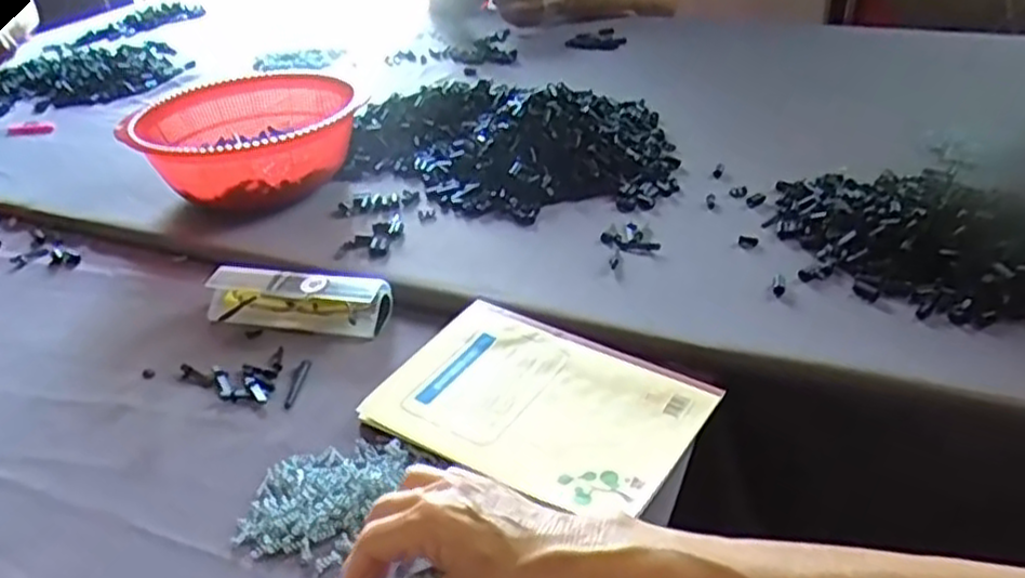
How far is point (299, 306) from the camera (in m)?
0.636
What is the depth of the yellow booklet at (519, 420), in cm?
53.1
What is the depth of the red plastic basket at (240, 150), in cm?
83.9
